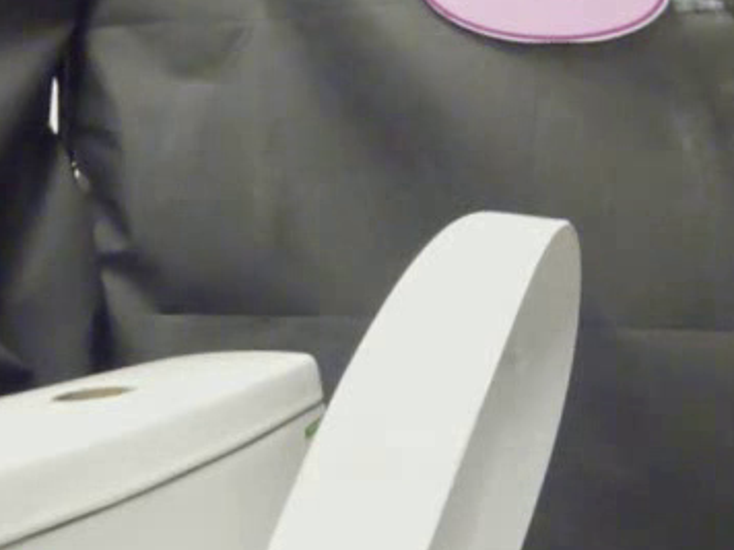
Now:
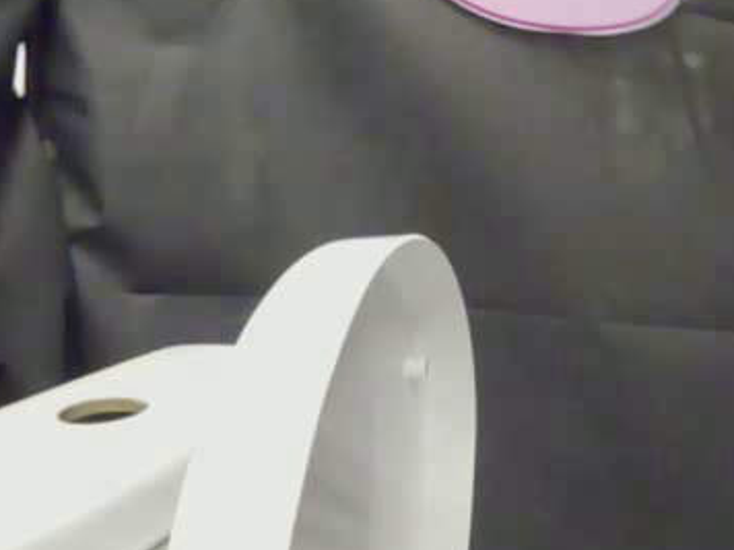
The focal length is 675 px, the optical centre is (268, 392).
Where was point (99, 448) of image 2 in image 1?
[80, 417]
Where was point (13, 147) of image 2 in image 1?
[46, 177]
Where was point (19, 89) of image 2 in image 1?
[53, 125]
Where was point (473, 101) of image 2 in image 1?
[475, 117]
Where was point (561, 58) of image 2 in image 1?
[559, 68]
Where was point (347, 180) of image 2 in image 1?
[361, 199]
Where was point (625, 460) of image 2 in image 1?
[653, 470]
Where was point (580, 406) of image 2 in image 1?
[602, 415]
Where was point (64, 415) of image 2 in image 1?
[62, 397]
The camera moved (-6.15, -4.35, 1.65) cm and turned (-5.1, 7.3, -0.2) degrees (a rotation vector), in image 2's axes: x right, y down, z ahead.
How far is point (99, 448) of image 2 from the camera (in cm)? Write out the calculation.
Match in image 1: (80, 417)
Lens distortion: too large to triangulate
Depth ~ 29.4 cm
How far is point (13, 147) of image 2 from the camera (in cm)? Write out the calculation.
Match in image 1: (46, 177)
Lens distortion: too large to triangulate
Depth ~ 50.9 cm
